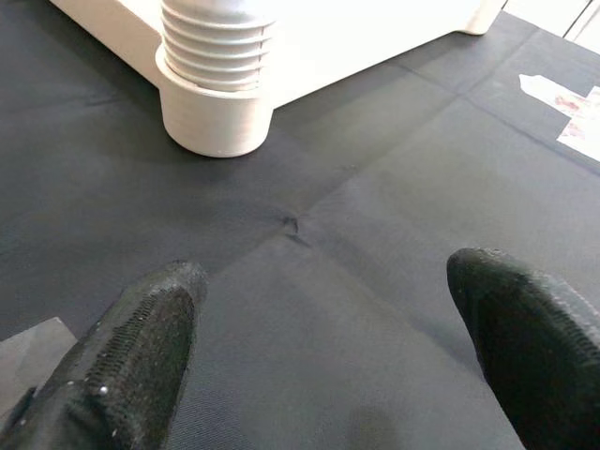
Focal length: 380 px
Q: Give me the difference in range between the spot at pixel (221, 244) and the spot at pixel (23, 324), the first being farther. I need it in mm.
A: 42 millimeters
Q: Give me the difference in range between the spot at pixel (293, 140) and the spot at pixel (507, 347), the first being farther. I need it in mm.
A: 166 millimeters
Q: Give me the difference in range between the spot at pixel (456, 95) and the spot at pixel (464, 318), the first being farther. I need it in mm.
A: 244 millimeters
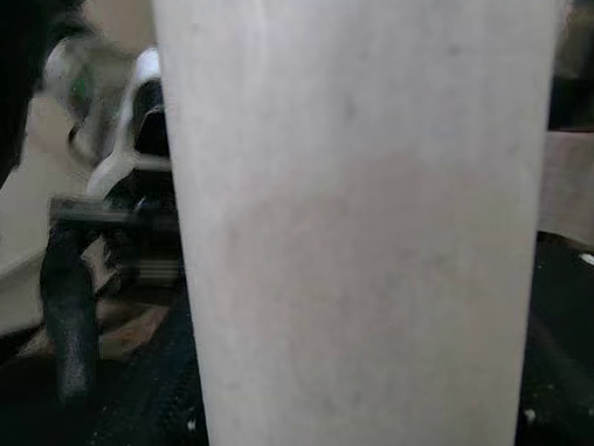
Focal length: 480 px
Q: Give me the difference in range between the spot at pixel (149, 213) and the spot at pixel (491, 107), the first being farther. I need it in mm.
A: 125 millimeters
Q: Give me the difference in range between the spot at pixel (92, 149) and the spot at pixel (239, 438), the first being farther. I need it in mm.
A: 228 millimeters
